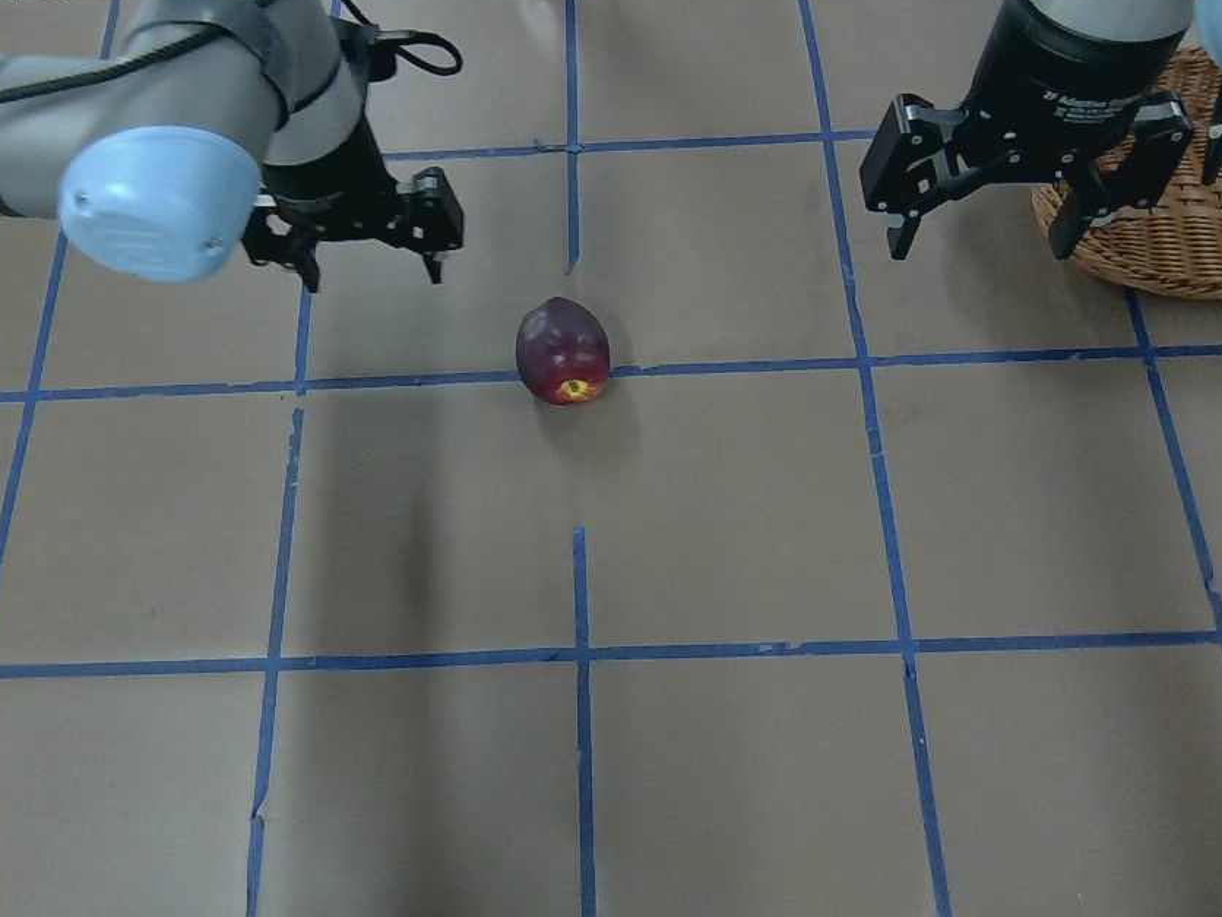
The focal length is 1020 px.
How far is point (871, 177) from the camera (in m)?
0.543
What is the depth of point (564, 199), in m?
0.957
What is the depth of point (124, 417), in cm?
89.4
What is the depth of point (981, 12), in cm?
102.8
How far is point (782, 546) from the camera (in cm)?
80.9
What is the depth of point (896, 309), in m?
0.895
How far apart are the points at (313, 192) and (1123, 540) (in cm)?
66.3
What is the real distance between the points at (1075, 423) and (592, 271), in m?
0.424
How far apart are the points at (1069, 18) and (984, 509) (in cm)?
48.5
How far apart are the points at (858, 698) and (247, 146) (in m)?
0.584
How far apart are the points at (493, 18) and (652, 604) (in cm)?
62.2
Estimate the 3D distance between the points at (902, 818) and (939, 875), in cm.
4.2
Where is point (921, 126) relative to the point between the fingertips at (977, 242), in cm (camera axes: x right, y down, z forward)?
-6.5, -4.3, -9.1
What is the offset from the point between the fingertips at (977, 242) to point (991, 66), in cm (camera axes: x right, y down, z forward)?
-4.1, -6.4, -11.6
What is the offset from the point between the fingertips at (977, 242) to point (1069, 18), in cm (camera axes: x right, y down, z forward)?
-3.1, -6.8, -16.6
